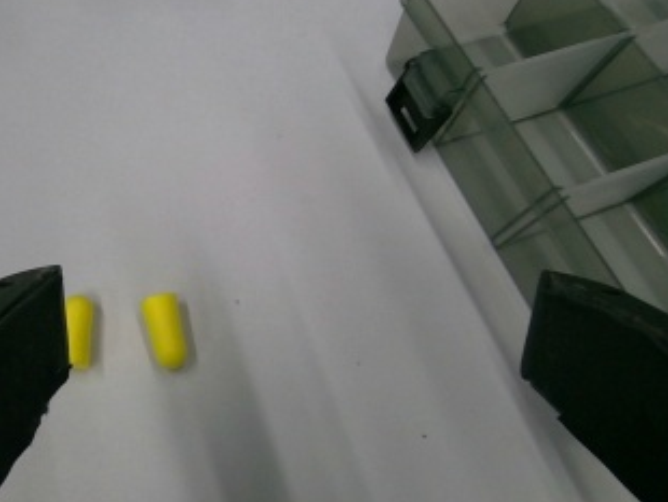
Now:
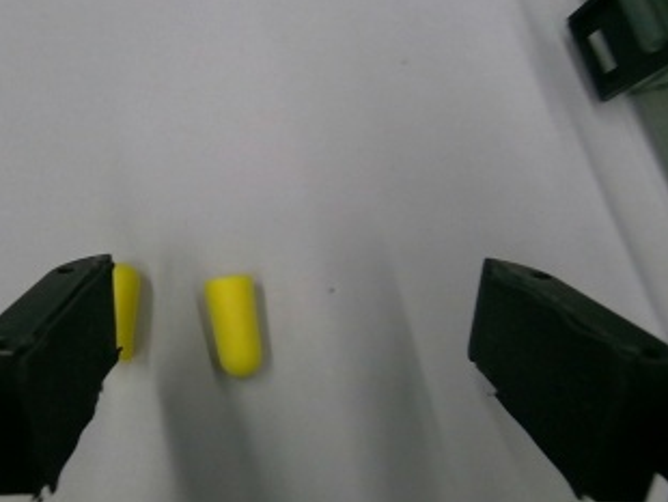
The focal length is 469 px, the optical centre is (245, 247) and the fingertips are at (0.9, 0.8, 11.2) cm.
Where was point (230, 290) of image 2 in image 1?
[159, 305]
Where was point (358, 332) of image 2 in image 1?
[260, 331]
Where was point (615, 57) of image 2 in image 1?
[415, 123]
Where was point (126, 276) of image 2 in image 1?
[80, 305]
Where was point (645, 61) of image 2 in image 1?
[429, 124]
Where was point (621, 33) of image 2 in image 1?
[414, 107]
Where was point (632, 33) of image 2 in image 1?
[417, 107]
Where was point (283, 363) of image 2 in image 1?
[205, 358]
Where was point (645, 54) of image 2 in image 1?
[427, 120]
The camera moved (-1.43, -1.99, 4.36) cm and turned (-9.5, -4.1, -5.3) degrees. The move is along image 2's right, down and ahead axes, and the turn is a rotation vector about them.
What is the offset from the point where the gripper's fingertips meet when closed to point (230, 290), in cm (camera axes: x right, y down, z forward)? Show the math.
In image 1: (159, 305)
Lens distortion: small
Without the rotation = (159, 305) rotated by (9.5, 4.1, 5.3) degrees = (192, 220)
Parallax in y = 220 − 290 = -70 px
Pixels from centre = 220 − 247 = -27 px
Depth = (focal length × move down − pixels from centre × move ahead) ÷ parallax = (469 × (-1.99) − (-27) × 4.36) ÷ (-70) = (-933.31 − (-117.72)) ÷ (-70) = -815.59 ÷ (-70) = 11.7 cm
Right of the camera = (x − centre x) × depth ÷ focal length = (230 − 245) × 11.7 ÷ 469 = -0.4 cm
Down from the camera = (y − centre y) × depth ÷ focal length = (290 − 247) × 11.7 ÷ 469 = 1.1 cm
From the fingertips = (right, down, depth) − fingertips = (-0.4, 1.1, 11.7) − (0.9, 0.8, 11.2) = (-1.3, 0.3, 0.5) cm
Would the fingertips close on that exact spot? yes
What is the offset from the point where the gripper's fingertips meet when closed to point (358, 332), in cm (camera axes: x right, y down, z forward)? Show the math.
In image 1: (260, 331)
Lens distortion: small
Without the rotation = (260, 331) rotated by (9.5, 4.1, 5.3) degrees = (289, 255)
Parallax in y = 255 − 332 = -77 px
Pixels from centre = 255 − 247 = 8 px
Depth = (focal length × move down − pixels from centre × move ahead) ÷ parallax = (469 × (-1.99) − 8 × 4.36) ÷ (-77) = (-933.31 − 34.88) ÷ (-77) = -968.19 ÷ (-77) = 12.6 cm
Right of the camera = (x − centre x) × depth ÷ focal length = (358 − 245) × 12.6 ÷ 469 = 3.0 cm
Down from the camera = (y − centre y) × depth ÷ focal length = (332 − 247) × 12.6 ÷ 469 = 2.3 cm
From the fingertips = (right, down, depth) − fingertips = (3.0, 2.3, 12.6) − (0.9, 0.8, 11.2) = (2.1, 1.5, 1.4) cm
Would the fingertips close on that exact spot? no
